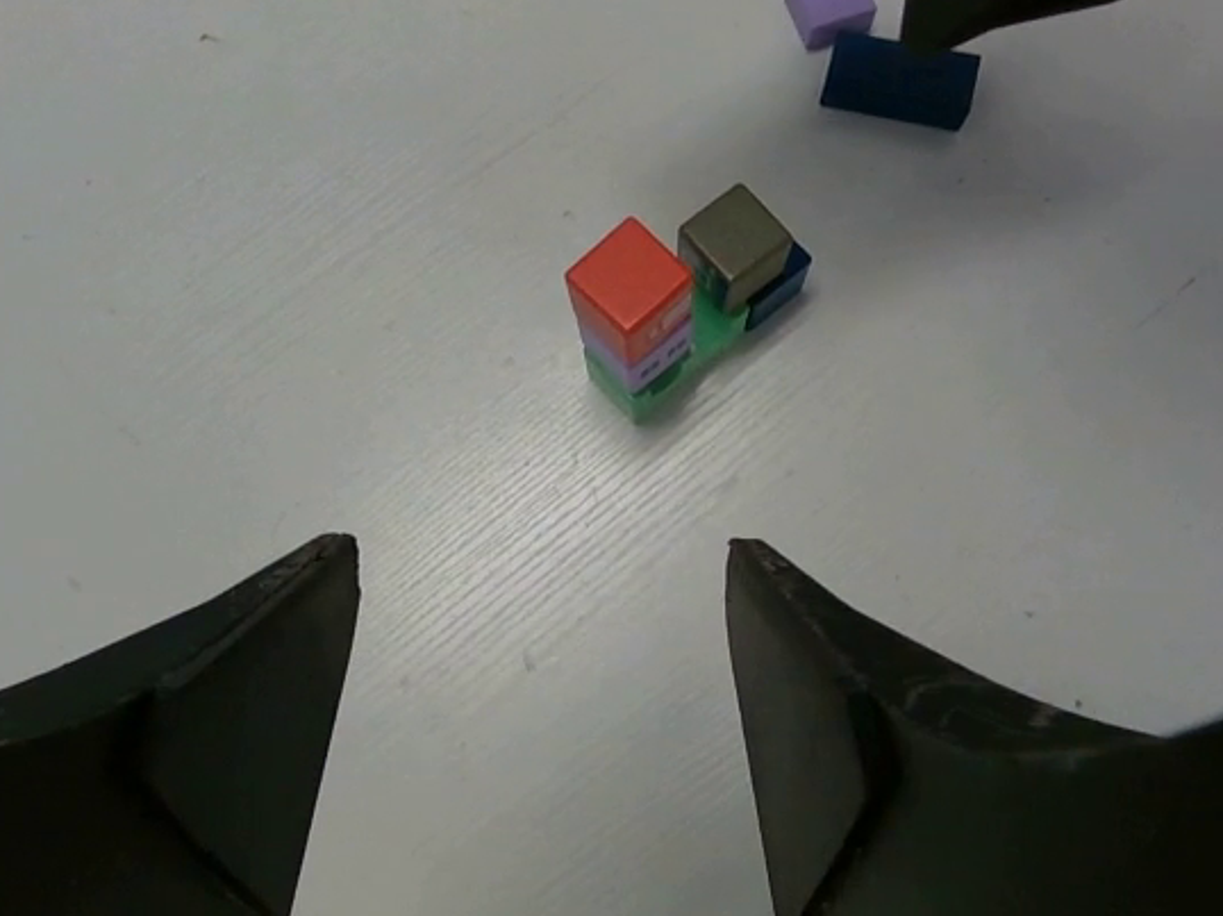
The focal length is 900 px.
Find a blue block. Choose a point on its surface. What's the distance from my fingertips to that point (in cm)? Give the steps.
Where the fingertips would meet: pixel (537, 557), depth ≈ 14.9 cm
Blue block: pixel (876, 78), depth ≈ 36.9 cm
Ahead = object depth − fingertip depth = 36.9 − 14.9 = 22.0 cm
Right of the fingertips ≈ 13.3 cm
Down from the fingertips ≈ -17.4 cm
Distance = √(ahead² + right² + down²) = √(22.0² + 13.3² + (-17.4)²) = 31.0 cm
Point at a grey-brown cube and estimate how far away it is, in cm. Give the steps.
Pixel: (735, 244)
Edge pixels: (703, 210), (765, 283)
Span in pixels = √((765 − 703)² + (283 − 210)²) = 96 px
Actual span ≈ 3.4 cm
Distance from the camera = focal length × actual span ÷ span in pixels = 900 × 3.4 ÷ 96 = 31.9 cm
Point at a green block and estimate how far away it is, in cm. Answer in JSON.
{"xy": [714, 328], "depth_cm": 34.0}
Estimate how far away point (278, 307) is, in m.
0.386
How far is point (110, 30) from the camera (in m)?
0.429
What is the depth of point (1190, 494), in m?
0.333
